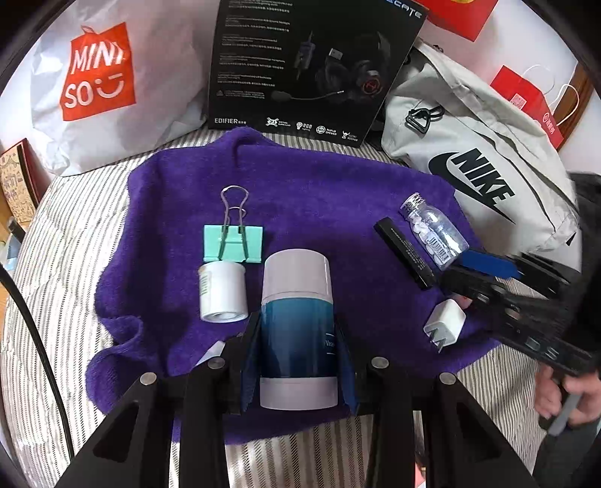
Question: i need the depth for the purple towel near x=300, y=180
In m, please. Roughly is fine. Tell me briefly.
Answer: Looks like 0.21 m.

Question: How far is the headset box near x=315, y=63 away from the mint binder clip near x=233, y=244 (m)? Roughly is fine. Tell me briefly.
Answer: My estimate is 0.21 m.

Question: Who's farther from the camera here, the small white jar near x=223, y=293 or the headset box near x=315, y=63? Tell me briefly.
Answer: The headset box is the farther one.

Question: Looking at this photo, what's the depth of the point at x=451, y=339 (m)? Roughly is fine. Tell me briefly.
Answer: I'd estimate 0.15 m.

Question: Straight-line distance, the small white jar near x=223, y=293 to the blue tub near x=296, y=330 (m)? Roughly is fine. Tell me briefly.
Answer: I'd say 0.05 m.

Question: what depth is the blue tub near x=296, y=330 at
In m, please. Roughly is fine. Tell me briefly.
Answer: It's roughly 0.09 m from the lens.

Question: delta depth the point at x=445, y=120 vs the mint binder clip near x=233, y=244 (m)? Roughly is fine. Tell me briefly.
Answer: Around 0.06 m, I think.

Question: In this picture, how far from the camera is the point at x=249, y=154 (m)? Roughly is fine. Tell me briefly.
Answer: I'd estimate 0.18 m.

